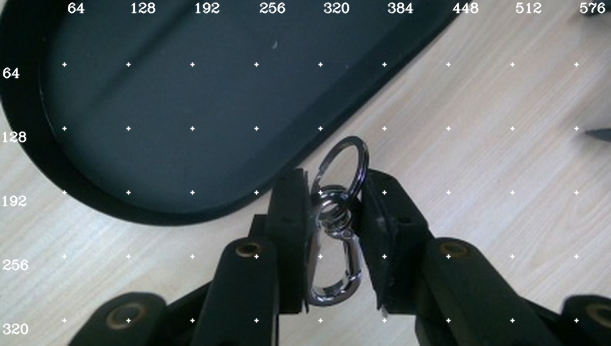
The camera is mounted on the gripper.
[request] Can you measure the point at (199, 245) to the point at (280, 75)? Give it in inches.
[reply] 4.5 inches
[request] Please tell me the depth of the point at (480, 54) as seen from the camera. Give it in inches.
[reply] 8.7 inches
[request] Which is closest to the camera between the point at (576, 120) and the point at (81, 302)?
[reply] the point at (81, 302)
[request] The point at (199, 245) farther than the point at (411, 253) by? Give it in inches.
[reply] 4.9 inches
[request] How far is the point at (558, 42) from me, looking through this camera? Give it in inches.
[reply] 9.0 inches
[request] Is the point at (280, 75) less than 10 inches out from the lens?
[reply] yes
